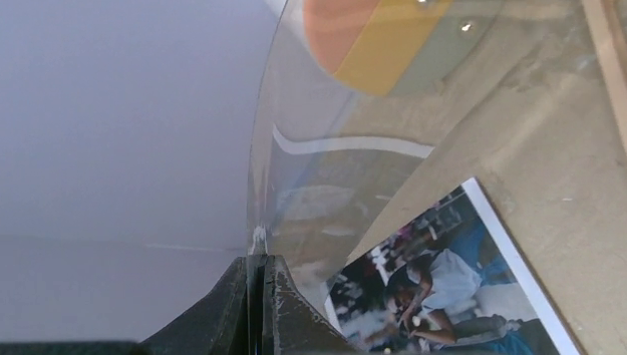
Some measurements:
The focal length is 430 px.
### What is the direct line distance between the spot at pixel (253, 139) and the spot at pixel (312, 7) in cm? Use a full sentence.
The spot at pixel (253, 139) and the spot at pixel (312, 7) sit about 30.1 cm from each other.

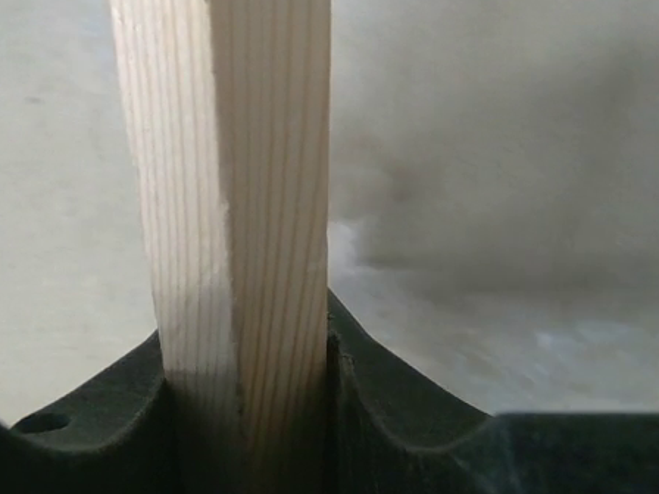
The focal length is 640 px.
### What is the direct line distance between the spot at pixel (458, 12) and the spot at pixel (656, 430) in cm? Use a full sentence.
The spot at pixel (458, 12) and the spot at pixel (656, 430) sit about 10.1 cm from each other.

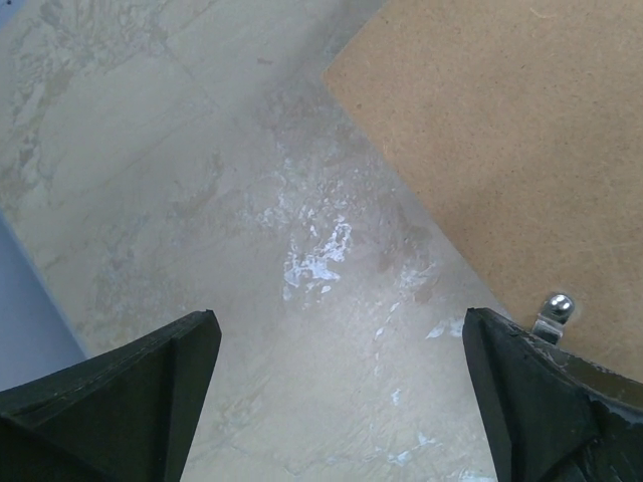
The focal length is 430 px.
### What is the direct line distance between the spot at pixel (254, 163) and the spot at pixel (328, 159) in cm? Use a full sentence.
The spot at pixel (254, 163) and the spot at pixel (328, 159) sit about 6.0 cm from each other.

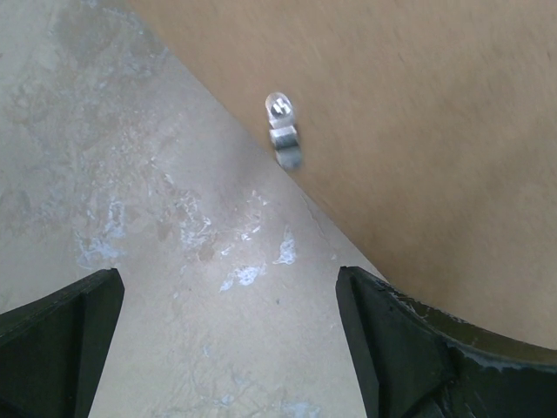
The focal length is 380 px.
### What is the direct line distance between the spot at pixel (136, 243) and the spot at pixel (195, 299) in cm? Use a full sentence.
The spot at pixel (136, 243) and the spot at pixel (195, 299) sit about 6.4 cm from each other.

